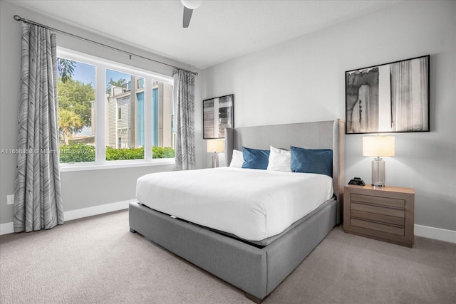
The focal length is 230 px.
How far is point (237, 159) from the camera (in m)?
4.012
